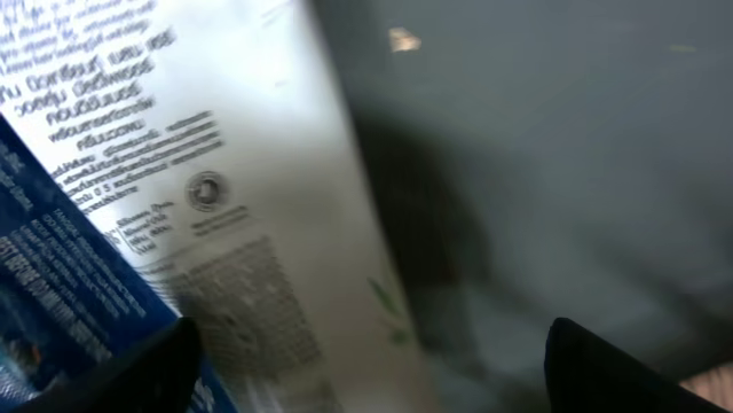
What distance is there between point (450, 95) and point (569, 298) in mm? Around 82mm
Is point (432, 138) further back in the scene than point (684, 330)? No
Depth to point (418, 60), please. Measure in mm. Around 107mm
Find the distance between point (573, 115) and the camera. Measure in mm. Around 114mm
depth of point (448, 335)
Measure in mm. Around 130mm
